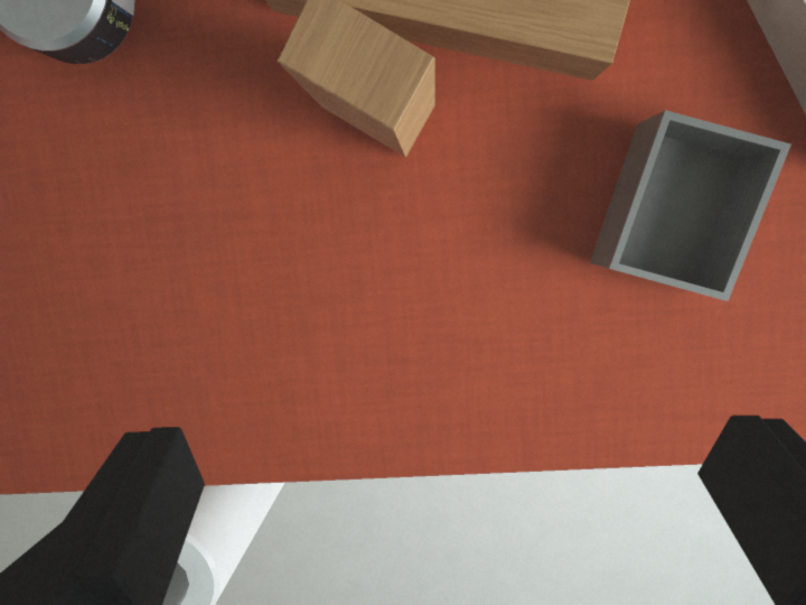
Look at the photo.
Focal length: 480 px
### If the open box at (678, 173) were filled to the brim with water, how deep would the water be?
3.4cm

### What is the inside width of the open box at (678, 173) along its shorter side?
6.5cm

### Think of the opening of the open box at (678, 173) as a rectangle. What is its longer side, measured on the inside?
8.6cm

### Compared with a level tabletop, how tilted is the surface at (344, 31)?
0 deg

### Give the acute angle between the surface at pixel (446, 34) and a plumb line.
0 deg

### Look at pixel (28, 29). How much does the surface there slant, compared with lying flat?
0 deg

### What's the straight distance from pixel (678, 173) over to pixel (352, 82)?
22.1cm

